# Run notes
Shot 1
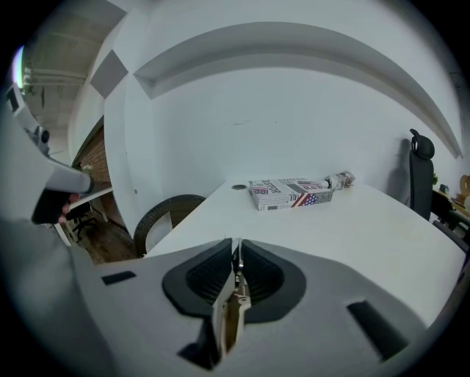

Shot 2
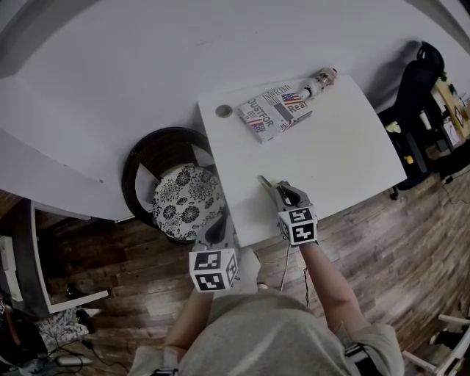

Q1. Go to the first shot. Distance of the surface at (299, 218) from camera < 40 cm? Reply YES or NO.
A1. YES

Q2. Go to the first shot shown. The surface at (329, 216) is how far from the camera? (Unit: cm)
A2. 23.3 cm

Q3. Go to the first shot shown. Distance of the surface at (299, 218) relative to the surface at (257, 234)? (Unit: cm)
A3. 12.2 cm

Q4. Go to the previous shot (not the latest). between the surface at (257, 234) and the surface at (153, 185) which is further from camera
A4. The surface at (153, 185)

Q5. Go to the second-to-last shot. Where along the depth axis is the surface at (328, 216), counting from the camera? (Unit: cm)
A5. 23.4 cm

